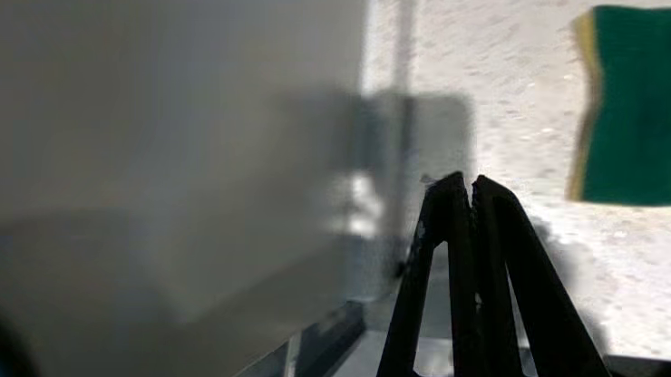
> How far back from the lens is pixel <469, 74>?
28.9cm
> For this image, determine the depth of the green-and-yellow sponge @ <637, 105>.
26.5cm
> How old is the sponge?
Can't tell from the photo.
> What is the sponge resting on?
The sponge is on a pale, speckled surface.
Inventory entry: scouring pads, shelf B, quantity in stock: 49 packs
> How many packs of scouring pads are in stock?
There are 49 packs in stock.
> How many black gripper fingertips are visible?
There are two black gripper fingertips.
